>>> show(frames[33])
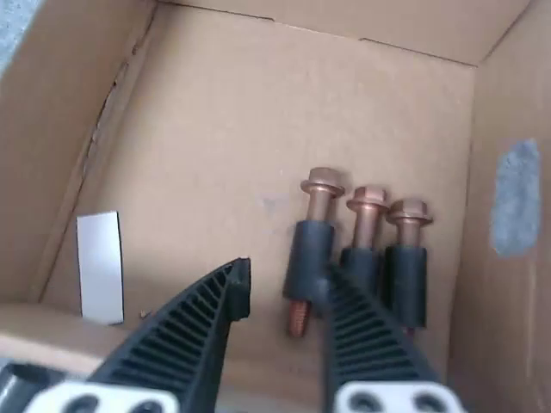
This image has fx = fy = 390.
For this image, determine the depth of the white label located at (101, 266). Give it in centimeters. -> About 17.6 centimeters
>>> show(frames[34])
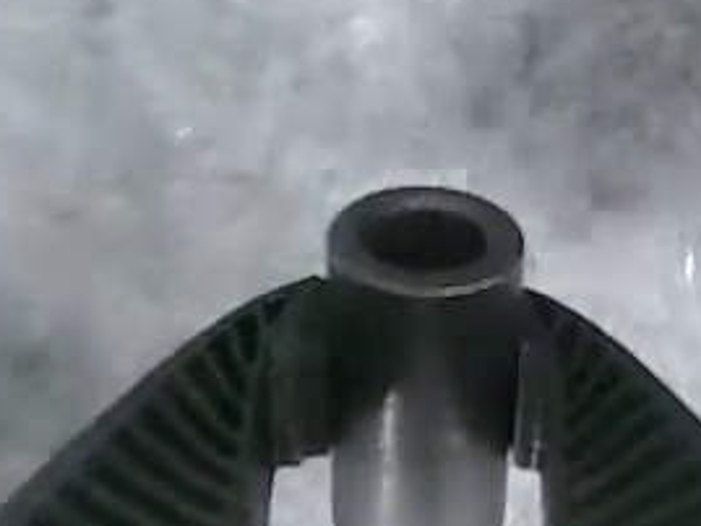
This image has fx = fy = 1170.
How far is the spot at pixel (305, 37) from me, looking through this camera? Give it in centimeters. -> About 13.9 centimeters
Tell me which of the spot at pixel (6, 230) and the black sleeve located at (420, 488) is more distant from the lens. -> The spot at pixel (6, 230)
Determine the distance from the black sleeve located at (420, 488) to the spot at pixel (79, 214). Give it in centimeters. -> About 6.4 centimeters
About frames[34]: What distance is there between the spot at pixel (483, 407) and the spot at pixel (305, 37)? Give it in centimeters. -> About 5.1 centimeters
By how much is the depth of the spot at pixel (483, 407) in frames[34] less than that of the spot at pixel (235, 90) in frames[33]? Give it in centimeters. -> 8.7 centimeters
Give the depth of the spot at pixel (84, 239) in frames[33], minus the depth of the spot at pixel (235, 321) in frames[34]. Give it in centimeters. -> 5.6 centimeters
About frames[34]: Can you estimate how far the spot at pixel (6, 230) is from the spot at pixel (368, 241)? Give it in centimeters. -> About 6.1 centimeters
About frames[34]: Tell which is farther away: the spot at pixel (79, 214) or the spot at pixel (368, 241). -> The spot at pixel (79, 214)
